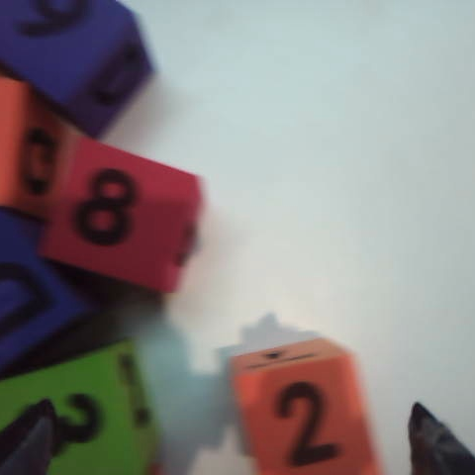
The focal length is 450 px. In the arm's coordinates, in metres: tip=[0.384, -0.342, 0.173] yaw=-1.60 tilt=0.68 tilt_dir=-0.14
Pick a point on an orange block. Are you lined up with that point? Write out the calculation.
Orange block: at (298, 391)
Going straight down, the gripper lands at: (230, 367)
Offset right in the image ≈ 0.026 m
Offset up in the image ≈ -0.006 m
Image right, in the arm's axes = (cos(yaw), sin(yaw)) = (cos(-1.60), sin(-1.60)) = (-0.029, -1.000)
Image up, in the arm's axes = (-sin(yaw), cos(yaw)) = (1.000, -0.029)
Move = offset right × image right + offset up × image up = 0.026 × (-0.029, -1.000) + (-0.006) × (1.000, -0.029) = (-0.007, -0.026) m
Goal = tip + move = (0.384, -0.342) + (-0.007, -0.026) = (0.377, -0.368) m
Distance to move = √((-0.007)² + (-0.026)²) = 0.027 m
Lined up (within 0.02 m)? 0.027 ≥ 0.02, so no
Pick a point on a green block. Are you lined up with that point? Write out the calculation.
Green block: at (95, 391)
Going straight down, the gripper lands at: (230, 367)
Offset right in the image ≈ -0.050 m
Offset up in the image ≈ -0.007 m
Image right, in the arm's axes = (cos(yaw), sin(yaw)) = (cos(-1.60), sin(-1.60)) = (-0.029, -1.000)
Image up, in the arm's axes = (-sin(yaw), cos(yaw)) = (1.000, -0.029)
Move = offset right × image right + offset up × image up = -0.050 × (-0.029, -1.000) + (-0.007) × (1.000, -0.029) = (-0.006, 0.050) m
Goal = tip + move = (0.384, -0.342) + (-0.006, 0.050) = (0.378, -0.292) m
Distance to move = √((-0.006)² + 0.050²) = 0.050 m
Lined up (within 0.02 m)? 0.050 ≥ 0.02, so no
